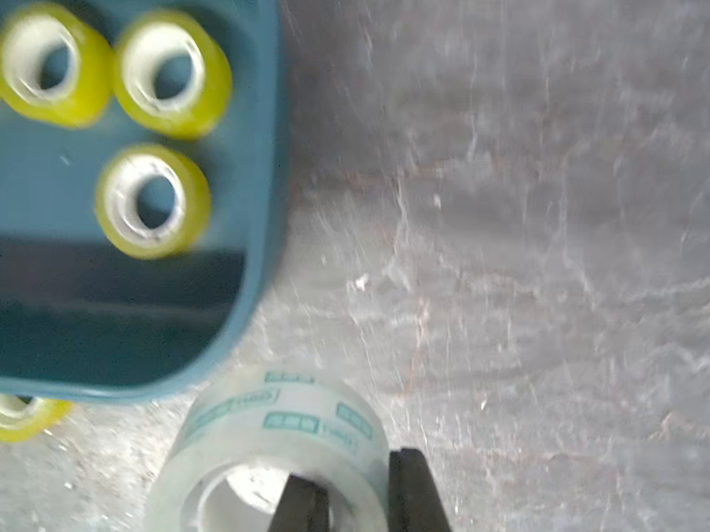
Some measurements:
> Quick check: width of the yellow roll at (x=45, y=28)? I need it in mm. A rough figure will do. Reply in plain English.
That'd be about 48 millimetres.
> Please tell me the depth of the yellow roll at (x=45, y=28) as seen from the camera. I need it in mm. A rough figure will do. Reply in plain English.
215 millimetres from the camera.
